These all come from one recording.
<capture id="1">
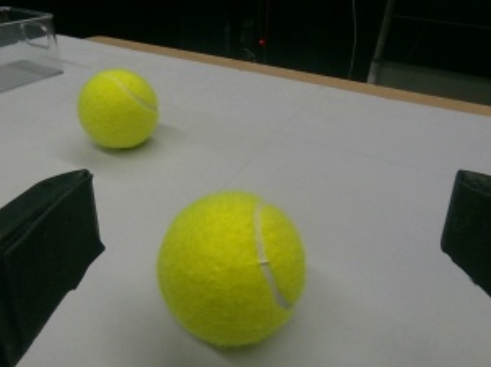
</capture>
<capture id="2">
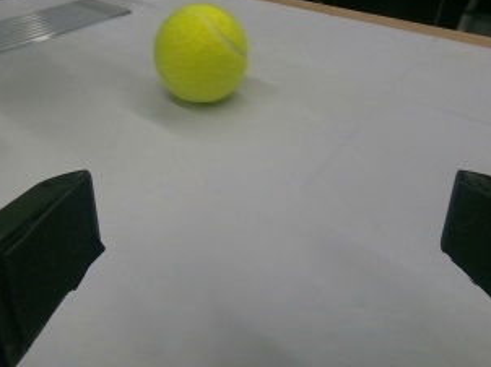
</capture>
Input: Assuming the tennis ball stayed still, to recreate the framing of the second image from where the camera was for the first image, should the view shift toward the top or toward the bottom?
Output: toward the bottom
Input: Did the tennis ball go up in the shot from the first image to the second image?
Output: yes
